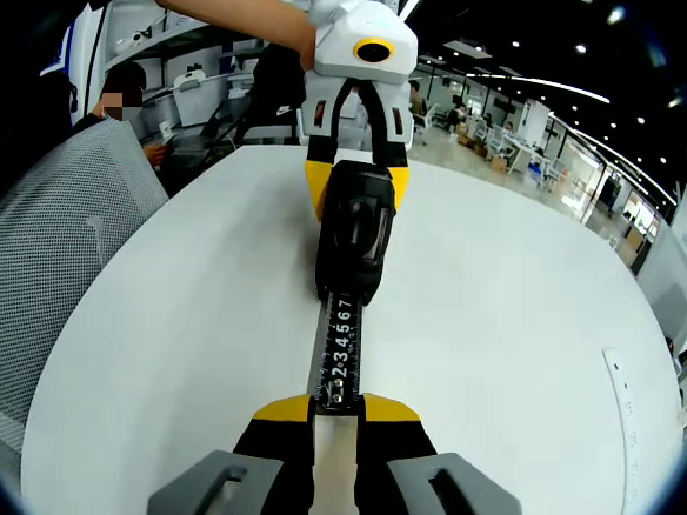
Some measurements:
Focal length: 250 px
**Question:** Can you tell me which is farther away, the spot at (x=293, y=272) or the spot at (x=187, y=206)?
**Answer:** spot at (x=187, y=206)

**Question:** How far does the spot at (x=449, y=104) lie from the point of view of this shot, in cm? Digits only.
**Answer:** 458.2

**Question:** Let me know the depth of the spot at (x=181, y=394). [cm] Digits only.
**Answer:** 10.6

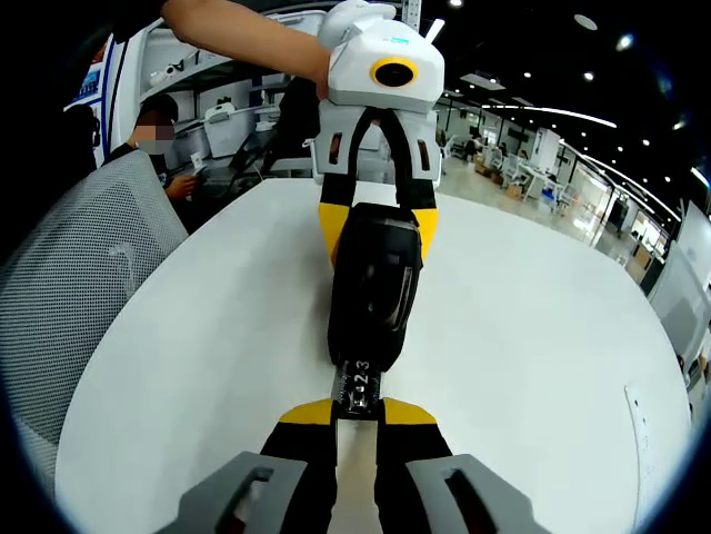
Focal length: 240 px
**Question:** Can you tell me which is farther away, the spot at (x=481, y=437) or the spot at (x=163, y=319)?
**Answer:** spot at (x=163, y=319)

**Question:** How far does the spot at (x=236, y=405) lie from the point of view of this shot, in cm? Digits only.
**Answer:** 11.5

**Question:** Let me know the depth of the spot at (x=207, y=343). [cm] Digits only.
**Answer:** 14.4

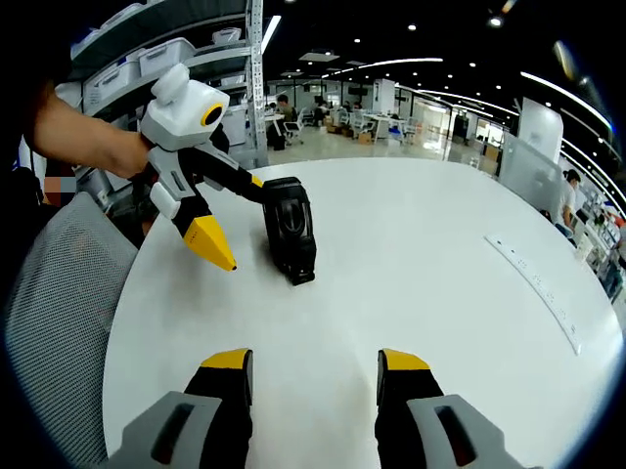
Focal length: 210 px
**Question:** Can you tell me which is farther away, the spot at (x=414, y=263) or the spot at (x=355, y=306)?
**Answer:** spot at (x=414, y=263)

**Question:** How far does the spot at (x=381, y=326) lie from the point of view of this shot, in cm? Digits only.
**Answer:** 16.8

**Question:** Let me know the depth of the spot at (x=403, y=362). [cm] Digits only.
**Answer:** 8.4

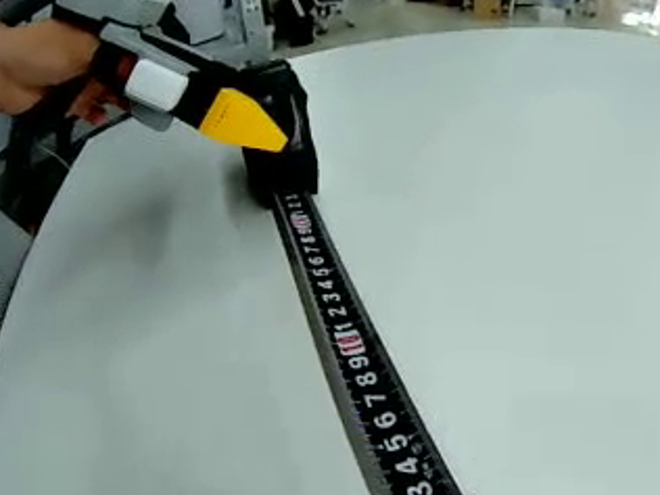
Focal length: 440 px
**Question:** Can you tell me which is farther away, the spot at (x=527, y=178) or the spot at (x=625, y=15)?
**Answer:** spot at (x=625, y=15)

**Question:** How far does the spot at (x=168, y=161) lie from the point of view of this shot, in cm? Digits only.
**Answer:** 40.3

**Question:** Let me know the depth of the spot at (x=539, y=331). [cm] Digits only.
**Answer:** 17.6

